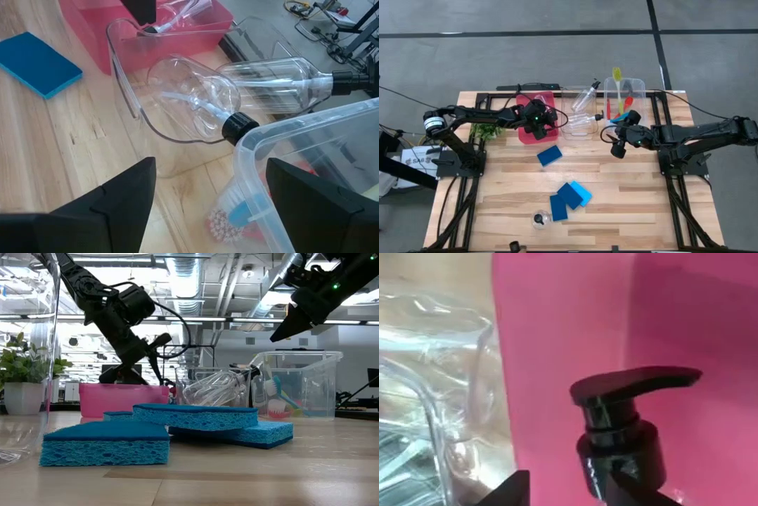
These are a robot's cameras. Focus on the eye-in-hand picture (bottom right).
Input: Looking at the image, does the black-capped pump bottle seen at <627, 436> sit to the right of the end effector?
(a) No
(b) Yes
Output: b
